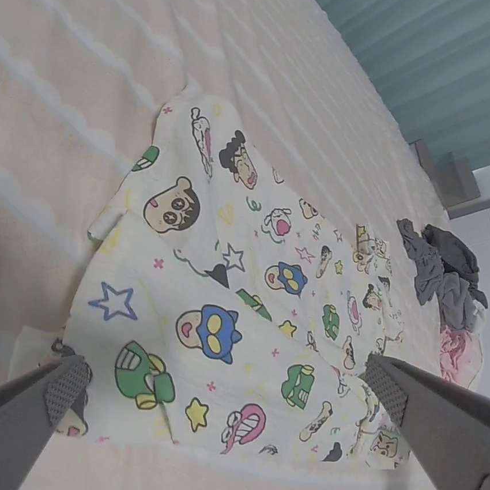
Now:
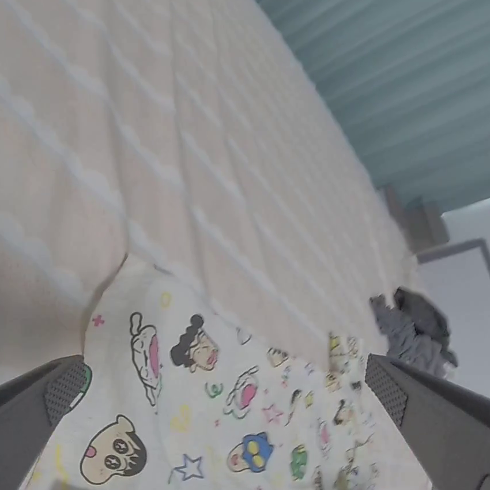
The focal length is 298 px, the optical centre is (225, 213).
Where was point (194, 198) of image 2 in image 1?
[234, 74]
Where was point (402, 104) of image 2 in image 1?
[428, 55]
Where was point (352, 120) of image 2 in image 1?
[379, 72]
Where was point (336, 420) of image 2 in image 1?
[365, 303]
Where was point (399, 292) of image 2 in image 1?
[427, 229]
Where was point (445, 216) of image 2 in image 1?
[476, 173]
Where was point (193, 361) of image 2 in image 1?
[236, 170]
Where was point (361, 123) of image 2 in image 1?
[388, 75]
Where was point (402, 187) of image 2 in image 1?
[432, 143]
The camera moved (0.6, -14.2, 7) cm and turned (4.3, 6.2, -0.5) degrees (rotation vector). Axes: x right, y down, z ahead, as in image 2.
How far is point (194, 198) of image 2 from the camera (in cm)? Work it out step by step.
Same point in image 1: (234, 74)
Lens distortion: too large to triangulate
Estimated depth ≈ 32.5 cm
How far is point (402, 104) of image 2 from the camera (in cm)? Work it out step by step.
Same point in image 1: (428, 55)
Lens distortion: too large to triangulate
Estimated depth ≈ 128.1 cm
